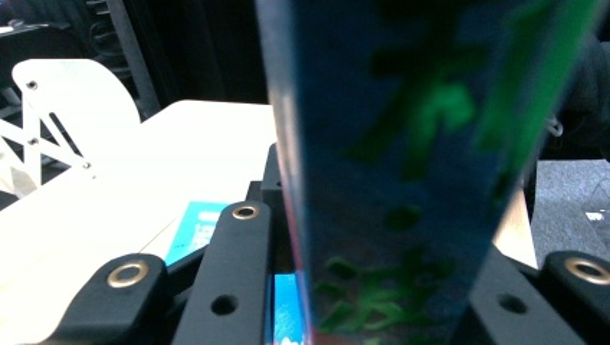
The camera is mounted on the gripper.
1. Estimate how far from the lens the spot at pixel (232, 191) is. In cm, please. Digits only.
38.2
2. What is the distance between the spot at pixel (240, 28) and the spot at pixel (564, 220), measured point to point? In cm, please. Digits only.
148.4
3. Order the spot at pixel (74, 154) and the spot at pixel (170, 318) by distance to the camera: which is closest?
spot at pixel (170, 318)
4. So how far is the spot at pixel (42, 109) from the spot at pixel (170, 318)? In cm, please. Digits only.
38.5
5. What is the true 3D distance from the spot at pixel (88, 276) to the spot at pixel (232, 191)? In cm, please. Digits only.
16.5
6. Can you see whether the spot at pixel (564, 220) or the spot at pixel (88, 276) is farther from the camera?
spot at pixel (564, 220)
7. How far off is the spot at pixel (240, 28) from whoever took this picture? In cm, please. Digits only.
121.3
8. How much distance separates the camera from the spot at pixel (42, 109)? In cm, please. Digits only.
33.4
